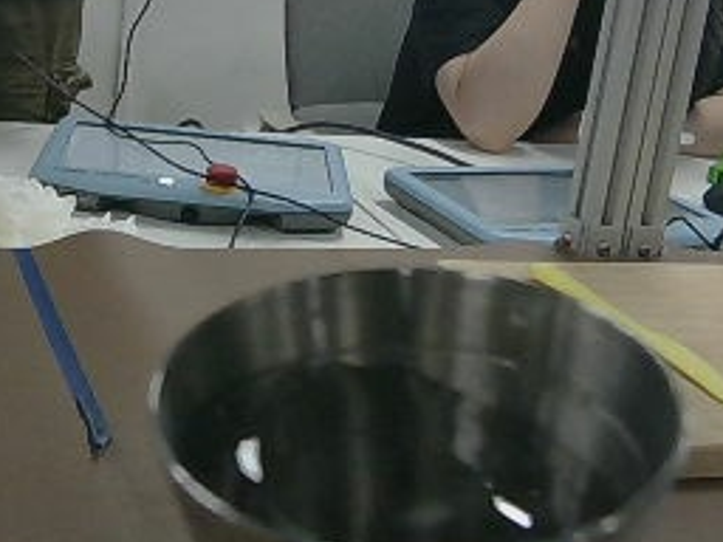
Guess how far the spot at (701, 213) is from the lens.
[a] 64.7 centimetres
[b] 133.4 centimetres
b
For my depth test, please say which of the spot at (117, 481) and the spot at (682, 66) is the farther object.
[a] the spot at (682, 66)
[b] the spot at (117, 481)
a
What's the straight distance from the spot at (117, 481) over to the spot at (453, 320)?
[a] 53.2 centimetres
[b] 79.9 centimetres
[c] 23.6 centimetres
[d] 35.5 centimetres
d
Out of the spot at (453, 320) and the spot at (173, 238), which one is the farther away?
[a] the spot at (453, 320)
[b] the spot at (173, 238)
b
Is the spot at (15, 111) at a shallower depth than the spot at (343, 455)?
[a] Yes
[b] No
b
